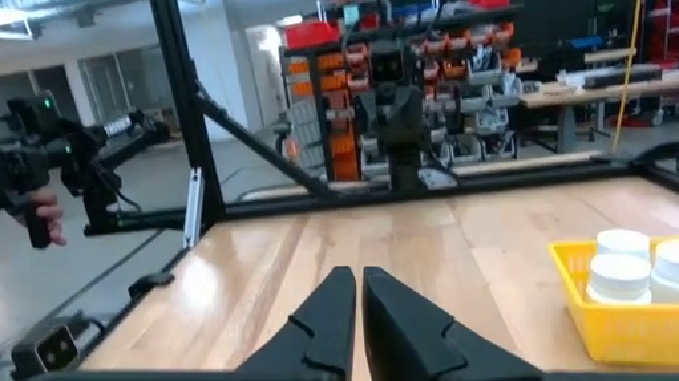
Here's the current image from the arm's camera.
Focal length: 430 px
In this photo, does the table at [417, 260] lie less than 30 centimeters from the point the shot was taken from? no
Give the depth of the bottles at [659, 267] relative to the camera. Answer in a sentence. That's 33 centimeters.
